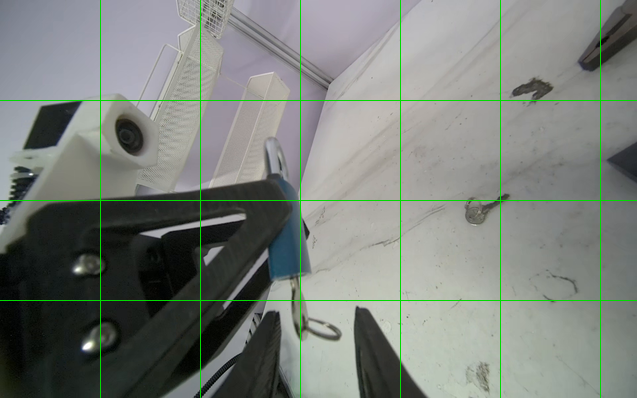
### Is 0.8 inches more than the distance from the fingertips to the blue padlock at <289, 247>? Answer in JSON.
{"result": false}

